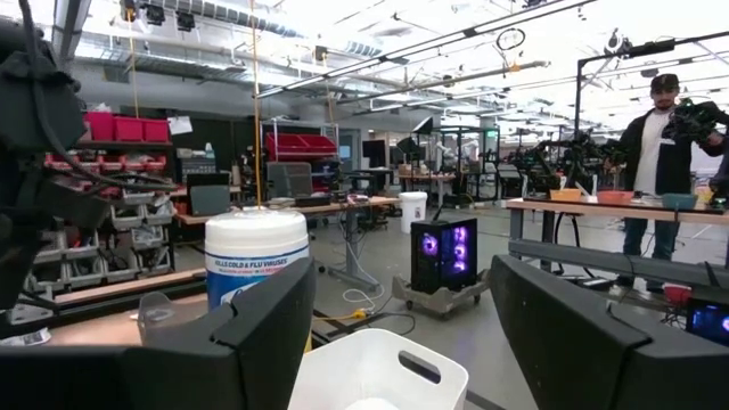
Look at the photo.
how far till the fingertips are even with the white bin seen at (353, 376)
20.3 centimetres.

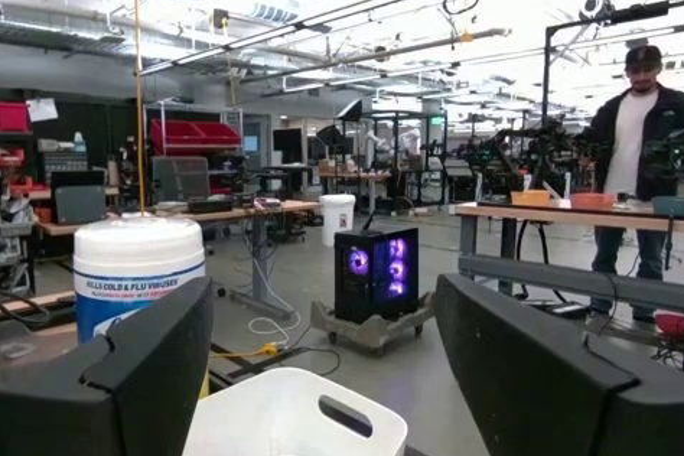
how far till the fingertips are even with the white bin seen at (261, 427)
20.3 centimetres.

